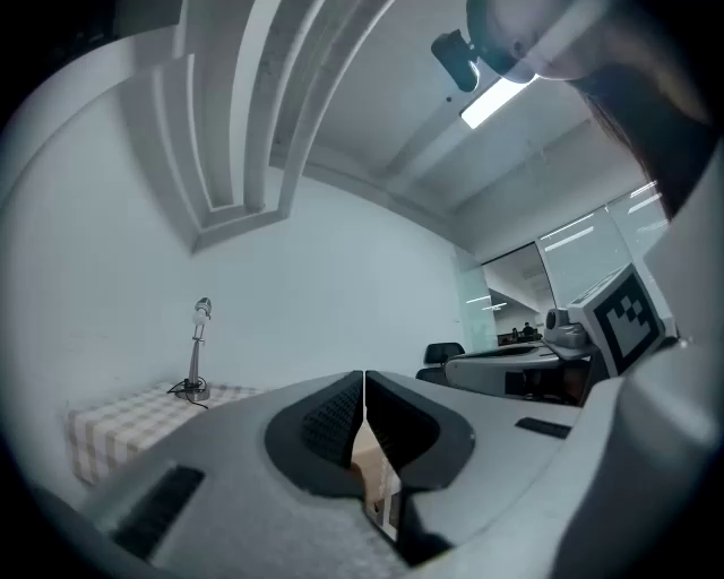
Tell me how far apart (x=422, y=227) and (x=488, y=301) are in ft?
5.117

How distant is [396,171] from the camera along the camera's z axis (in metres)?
2.240

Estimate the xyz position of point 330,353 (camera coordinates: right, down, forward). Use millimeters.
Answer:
(-196, 410, 1018)

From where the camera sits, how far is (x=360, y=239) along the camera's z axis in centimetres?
143.6

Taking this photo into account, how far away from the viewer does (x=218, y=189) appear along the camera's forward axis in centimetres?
82.9

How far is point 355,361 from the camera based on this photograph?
3.542 ft

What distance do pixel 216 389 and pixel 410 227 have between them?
214.9 cm

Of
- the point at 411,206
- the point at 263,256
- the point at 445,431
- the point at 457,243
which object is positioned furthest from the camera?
the point at 457,243

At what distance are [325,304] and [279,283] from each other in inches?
12.57

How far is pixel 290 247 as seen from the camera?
1.101m

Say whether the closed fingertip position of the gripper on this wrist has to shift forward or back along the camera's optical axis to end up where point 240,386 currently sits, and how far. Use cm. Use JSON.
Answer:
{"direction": "forward", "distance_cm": 57.2}

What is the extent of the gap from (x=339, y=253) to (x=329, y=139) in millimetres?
1688

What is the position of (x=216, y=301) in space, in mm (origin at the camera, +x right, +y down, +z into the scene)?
(-814, 74, 782)

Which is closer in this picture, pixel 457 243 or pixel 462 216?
pixel 457 243

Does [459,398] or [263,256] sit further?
[263,256]

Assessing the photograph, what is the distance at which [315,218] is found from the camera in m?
1.269

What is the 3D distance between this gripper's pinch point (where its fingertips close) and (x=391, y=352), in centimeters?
123.0

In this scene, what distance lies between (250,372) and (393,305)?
3.609ft

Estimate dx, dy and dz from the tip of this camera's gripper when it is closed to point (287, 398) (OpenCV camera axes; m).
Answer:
(-0.042, -0.003, -0.044)

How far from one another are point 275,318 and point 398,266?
113.0 centimetres

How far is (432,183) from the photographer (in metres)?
2.475

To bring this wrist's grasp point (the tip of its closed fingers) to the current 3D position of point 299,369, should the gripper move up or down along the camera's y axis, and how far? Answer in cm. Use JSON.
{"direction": "down", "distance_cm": 41.6}

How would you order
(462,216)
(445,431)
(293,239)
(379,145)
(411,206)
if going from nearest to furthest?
(445,431) → (293,239) → (379,145) → (411,206) → (462,216)

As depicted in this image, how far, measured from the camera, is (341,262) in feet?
4.145

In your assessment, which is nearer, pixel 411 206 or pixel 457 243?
pixel 411 206

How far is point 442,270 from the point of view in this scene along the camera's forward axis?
6.349 feet

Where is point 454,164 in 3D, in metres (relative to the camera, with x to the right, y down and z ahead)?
(1.392, -1.877, 2.060)
